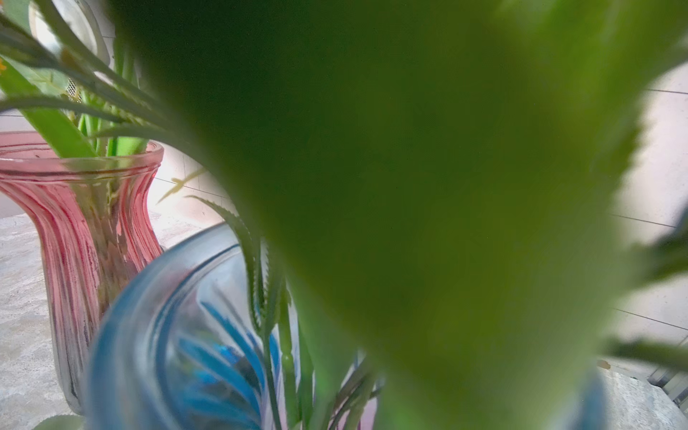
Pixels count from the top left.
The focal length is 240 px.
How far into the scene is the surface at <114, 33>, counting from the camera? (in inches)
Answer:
4.4 in
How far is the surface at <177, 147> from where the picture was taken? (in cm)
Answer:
12.3 cm
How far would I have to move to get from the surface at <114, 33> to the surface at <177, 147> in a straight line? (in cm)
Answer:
5.2 cm
